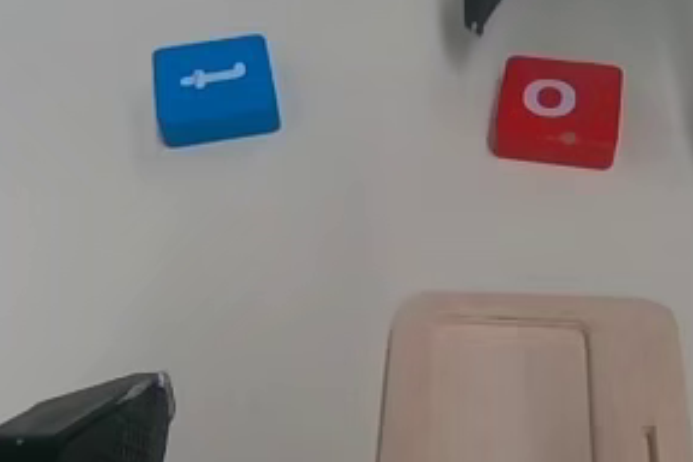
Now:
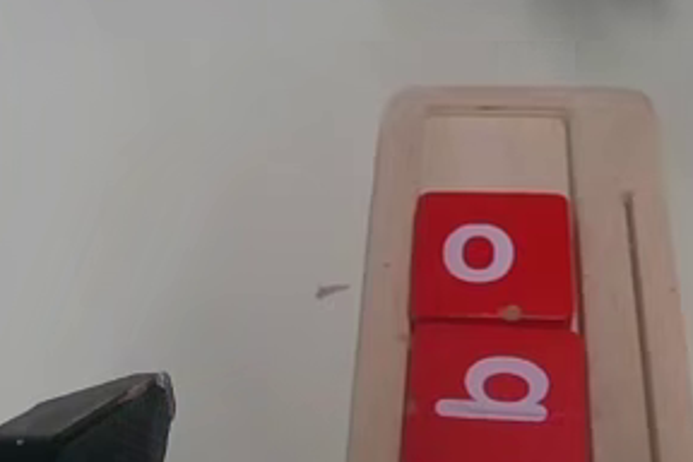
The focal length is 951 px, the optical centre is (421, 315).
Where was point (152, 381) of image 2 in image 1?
on the gripper
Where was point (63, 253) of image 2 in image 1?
out of view
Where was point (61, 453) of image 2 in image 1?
on the gripper
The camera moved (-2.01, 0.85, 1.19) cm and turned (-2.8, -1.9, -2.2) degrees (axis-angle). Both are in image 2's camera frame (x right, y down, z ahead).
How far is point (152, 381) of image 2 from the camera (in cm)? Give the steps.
In image 1: it moves with the camera, so can't triangulate
Depth by eye ≈ 10.1 cm
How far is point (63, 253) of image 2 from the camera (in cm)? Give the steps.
In image 1: out of view, so can't triangulate
Depth by eye ≈ 18.3 cm
